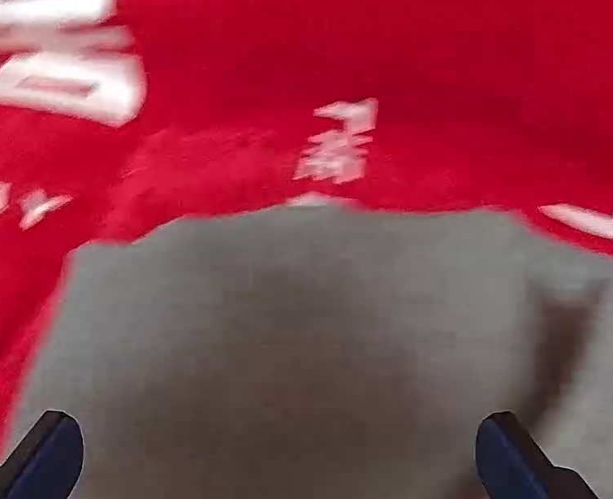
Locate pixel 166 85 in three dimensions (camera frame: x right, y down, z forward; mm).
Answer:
(-112, -133, 379)

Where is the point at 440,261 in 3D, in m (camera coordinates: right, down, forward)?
(0.075, 0.006, 0.273)

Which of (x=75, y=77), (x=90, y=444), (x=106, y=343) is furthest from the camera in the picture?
(x=75, y=77)

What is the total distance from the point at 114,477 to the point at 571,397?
0.721 ft

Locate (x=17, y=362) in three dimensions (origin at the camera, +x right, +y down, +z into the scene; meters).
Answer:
(-0.162, 0.062, 0.243)

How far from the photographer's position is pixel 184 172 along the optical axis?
339 mm

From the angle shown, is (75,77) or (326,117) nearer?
(326,117)

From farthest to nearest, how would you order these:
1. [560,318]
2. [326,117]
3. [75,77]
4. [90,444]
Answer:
1. [75,77]
2. [326,117]
3. [560,318]
4. [90,444]

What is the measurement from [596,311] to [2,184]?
403mm

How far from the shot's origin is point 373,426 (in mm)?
207

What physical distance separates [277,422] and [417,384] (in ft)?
0.22

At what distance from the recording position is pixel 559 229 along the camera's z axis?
318 mm

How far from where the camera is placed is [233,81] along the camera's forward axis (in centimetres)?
35.3

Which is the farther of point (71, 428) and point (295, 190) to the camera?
point (295, 190)

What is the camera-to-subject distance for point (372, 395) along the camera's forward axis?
0.711 feet

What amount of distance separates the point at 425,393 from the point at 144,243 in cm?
16.3

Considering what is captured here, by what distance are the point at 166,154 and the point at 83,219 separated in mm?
82

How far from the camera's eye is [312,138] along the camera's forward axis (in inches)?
14.33

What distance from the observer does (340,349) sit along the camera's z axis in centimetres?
23.1

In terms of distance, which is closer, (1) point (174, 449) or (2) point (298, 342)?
(1) point (174, 449)

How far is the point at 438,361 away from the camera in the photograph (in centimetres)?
23.1

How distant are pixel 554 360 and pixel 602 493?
76 mm

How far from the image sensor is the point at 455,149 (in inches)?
13.63
